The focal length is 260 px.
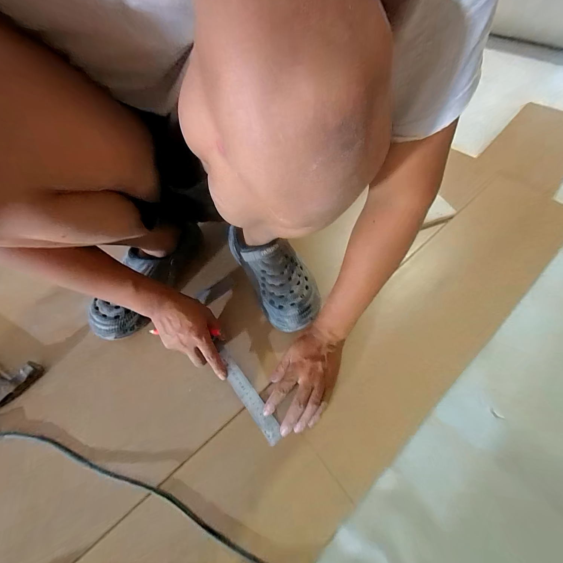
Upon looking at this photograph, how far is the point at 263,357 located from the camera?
0.486 metres

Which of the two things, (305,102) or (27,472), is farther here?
(27,472)

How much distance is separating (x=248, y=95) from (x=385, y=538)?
53.4cm

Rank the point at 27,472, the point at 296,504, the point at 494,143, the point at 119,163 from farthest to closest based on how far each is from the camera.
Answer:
the point at 494,143 > the point at 27,472 > the point at 296,504 > the point at 119,163

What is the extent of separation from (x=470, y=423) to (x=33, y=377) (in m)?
0.779

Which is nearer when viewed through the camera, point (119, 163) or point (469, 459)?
point (119, 163)

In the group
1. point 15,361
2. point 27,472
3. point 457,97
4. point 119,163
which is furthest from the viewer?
point 15,361

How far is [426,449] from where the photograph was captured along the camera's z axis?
426mm

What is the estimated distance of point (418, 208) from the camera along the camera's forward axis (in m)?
0.309

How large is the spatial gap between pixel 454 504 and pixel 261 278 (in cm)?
46.1

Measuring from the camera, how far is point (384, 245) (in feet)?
1.134

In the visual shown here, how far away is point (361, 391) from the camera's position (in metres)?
0.445

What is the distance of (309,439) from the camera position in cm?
40.9

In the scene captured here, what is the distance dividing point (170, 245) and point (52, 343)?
309mm

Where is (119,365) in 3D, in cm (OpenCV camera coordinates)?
(-32.1, 16.6, 50.4)

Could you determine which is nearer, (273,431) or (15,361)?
(273,431)

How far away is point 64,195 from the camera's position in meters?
0.209

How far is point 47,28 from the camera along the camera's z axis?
172mm

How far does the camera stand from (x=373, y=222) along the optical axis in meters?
0.335

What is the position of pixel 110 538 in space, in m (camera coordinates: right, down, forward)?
(-0.239, 0.361, 0.357)

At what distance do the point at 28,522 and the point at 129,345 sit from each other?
0.282m

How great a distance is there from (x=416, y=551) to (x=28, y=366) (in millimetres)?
698

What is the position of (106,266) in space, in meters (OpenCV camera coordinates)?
(-0.258, -0.022, 0.375)
